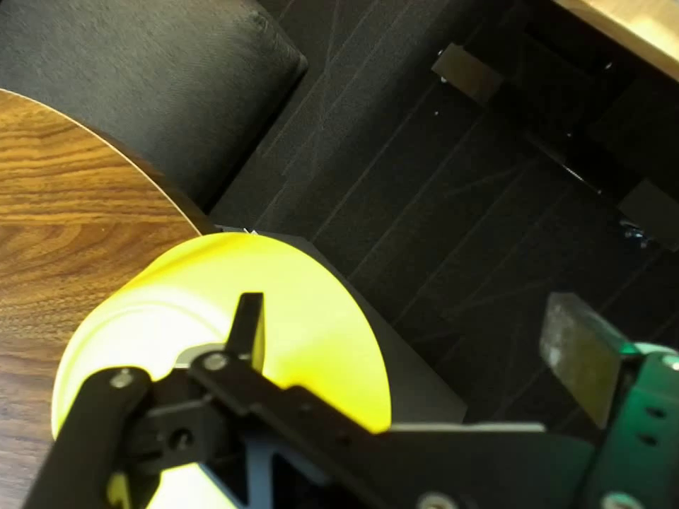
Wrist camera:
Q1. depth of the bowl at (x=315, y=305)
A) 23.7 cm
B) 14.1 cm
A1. A)

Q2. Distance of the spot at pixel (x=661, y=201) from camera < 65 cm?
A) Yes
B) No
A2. B)

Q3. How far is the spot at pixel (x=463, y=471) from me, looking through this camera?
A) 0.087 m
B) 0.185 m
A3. A)

